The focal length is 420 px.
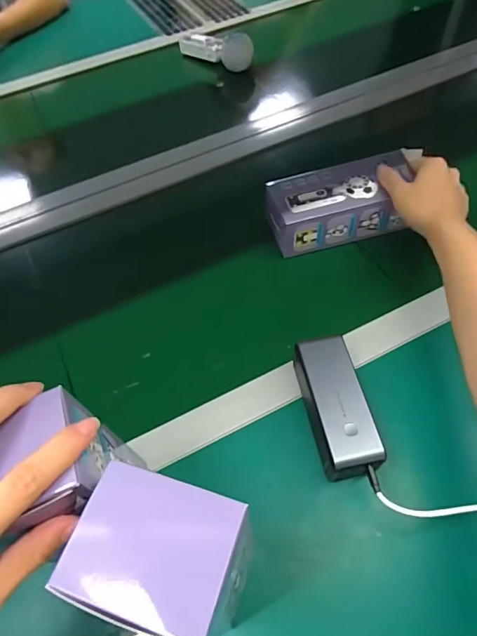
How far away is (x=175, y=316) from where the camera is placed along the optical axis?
515mm

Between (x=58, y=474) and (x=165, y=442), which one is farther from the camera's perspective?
(x=165, y=442)

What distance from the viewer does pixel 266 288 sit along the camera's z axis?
21.92 inches

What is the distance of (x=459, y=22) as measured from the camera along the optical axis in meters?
1.208

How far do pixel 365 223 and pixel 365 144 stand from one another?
3.737 ft

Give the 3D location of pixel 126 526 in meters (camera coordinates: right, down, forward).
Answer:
(-0.056, 0.104, 0.209)

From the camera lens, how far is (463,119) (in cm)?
170.4

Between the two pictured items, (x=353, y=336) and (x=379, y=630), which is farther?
(x=353, y=336)

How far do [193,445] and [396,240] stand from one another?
35.7 centimetres

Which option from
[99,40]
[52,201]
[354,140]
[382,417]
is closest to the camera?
[382,417]

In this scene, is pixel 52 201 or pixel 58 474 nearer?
pixel 58 474

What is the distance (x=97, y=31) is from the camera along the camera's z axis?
1.017 meters

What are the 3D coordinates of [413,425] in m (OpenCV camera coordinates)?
(0.193, 0.118, 0.461)

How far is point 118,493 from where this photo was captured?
21.9 centimetres

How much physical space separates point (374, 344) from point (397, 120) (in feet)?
4.284

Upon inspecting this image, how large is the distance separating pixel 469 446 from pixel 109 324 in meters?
0.412

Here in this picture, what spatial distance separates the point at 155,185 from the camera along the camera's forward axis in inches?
28.03

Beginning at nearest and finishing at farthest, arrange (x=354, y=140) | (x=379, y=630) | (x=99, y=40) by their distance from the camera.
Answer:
(x=379, y=630)
(x=99, y=40)
(x=354, y=140)

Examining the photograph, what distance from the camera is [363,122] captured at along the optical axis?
1.465 m

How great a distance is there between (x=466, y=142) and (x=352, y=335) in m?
1.693

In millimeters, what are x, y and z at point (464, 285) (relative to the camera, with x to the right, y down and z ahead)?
(205, -30, 380)

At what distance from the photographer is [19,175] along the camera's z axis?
1.341m

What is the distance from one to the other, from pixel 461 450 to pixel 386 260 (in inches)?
9.47
